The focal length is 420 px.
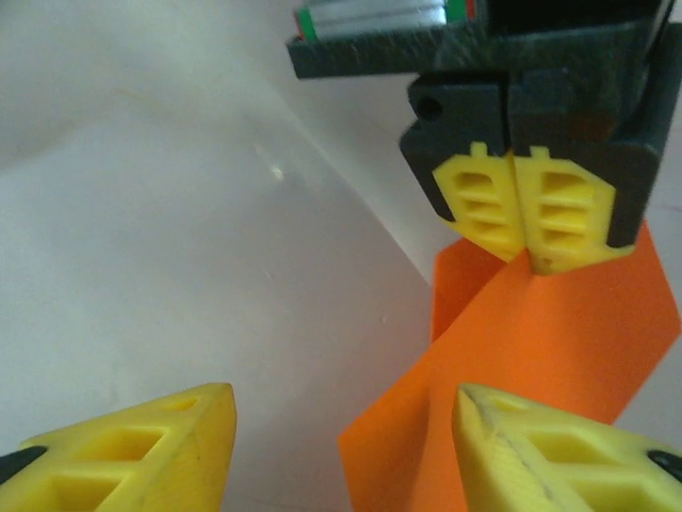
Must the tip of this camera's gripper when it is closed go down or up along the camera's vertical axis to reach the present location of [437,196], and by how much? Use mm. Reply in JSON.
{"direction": "up", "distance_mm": 50}

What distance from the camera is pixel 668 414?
0.186 meters

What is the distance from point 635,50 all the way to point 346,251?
0.110 metres

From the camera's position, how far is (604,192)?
0.087 meters

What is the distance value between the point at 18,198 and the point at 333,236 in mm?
103

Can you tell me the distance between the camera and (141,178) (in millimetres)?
144

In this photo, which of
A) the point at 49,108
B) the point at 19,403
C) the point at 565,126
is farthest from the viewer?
the point at 49,108

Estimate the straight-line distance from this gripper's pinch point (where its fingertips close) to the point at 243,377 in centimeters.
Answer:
5.0

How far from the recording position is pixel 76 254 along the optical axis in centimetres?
12.9

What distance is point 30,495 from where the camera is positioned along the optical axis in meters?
0.055

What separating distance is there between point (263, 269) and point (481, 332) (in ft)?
0.245

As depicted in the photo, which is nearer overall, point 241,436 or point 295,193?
point 241,436

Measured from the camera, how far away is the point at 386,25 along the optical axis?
3.20 inches

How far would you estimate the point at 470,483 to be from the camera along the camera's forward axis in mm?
83

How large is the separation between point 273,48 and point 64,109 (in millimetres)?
89

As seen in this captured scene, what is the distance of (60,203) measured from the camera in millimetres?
133

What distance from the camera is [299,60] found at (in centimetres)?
9.7

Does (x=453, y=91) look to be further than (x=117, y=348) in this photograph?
No

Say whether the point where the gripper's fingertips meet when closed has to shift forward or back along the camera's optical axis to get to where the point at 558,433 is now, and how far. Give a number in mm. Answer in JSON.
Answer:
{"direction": "back", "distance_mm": 23}

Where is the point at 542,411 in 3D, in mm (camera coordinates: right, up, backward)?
(38, -29, -77)

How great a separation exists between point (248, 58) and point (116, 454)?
16.1cm

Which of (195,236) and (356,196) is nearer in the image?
(195,236)

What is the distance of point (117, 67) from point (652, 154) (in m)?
0.171

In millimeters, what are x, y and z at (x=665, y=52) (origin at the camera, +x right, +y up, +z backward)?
(68, 43, -87)

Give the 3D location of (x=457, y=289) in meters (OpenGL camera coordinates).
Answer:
(0.049, -0.014, -0.172)

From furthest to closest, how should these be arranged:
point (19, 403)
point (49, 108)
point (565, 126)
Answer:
point (49, 108)
point (19, 403)
point (565, 126)

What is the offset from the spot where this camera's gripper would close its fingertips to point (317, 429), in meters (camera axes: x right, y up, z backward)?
(-0.008, -0.022, -0.040)
